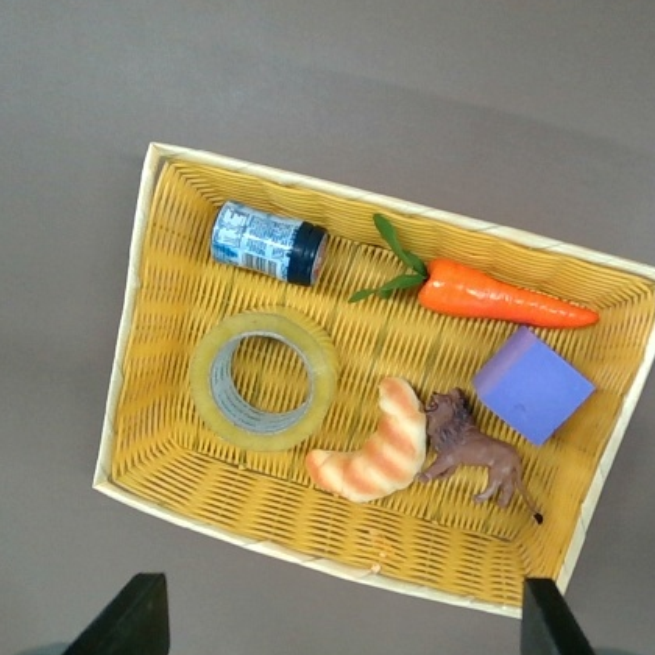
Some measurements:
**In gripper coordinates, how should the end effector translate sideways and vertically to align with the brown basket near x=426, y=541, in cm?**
right: 4 cm / down: 12 cm

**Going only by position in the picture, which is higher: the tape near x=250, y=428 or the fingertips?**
the tape near x=250, y=428

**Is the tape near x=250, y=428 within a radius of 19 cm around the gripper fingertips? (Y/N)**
N

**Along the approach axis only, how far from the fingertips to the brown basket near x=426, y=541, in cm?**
34 cm

